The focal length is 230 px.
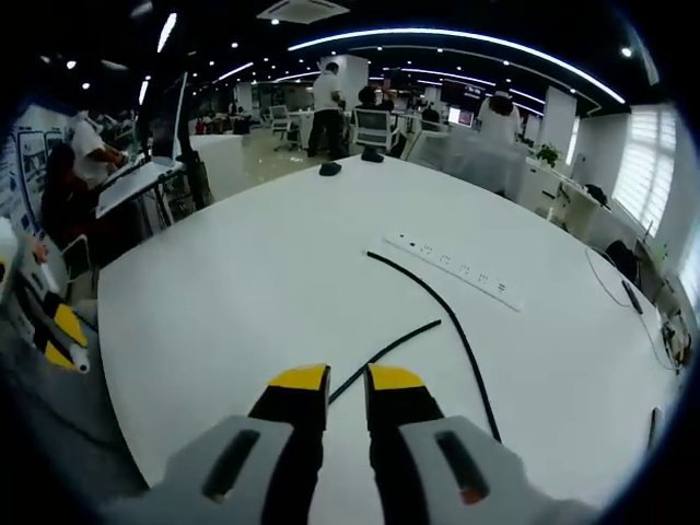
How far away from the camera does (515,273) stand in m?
0.395

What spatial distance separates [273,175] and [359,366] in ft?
10.386

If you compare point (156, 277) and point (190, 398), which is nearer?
point (190, 398)

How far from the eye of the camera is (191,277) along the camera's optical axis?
1.164 feet

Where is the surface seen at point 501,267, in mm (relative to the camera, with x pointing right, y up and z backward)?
(318, -5, -410)

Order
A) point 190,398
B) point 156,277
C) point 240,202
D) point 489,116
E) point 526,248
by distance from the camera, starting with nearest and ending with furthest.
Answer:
1. point 190,398
2. point 156,277
3. point 526,248
4. point 240,202
5. point 489,116

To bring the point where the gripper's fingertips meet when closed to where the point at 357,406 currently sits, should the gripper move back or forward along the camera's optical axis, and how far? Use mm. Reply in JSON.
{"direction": "forward", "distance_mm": 95}

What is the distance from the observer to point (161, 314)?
28.4 cm

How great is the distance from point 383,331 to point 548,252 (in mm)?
558

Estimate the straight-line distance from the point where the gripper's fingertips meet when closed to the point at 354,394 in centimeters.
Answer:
13.5

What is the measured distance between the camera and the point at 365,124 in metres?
2.375

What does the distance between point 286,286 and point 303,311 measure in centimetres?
6.0

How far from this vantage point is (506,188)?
0.903m

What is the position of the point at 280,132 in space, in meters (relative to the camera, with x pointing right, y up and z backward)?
(-1.489, 2.843, -4.230)

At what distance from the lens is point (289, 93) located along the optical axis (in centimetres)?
446.1

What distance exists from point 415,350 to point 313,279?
19.1cm

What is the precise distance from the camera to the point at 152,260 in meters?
0.380

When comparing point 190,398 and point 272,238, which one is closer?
point 190,398

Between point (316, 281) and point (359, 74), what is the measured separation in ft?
19.620

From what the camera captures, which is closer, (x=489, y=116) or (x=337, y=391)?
(x=337, y=391)

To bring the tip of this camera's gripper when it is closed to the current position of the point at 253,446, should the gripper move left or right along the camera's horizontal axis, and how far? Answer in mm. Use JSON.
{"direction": "left", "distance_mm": 31}

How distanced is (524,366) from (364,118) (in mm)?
2784

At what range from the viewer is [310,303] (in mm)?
330

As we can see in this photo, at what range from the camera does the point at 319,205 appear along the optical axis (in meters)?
0.565

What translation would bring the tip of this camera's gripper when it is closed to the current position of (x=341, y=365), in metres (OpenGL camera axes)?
(-0.014, -0.059, -0.133)

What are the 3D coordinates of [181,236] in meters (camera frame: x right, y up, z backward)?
(-0.410, 0.069, -0.450)

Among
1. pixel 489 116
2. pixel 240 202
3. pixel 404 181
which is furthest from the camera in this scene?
pixel 489 116
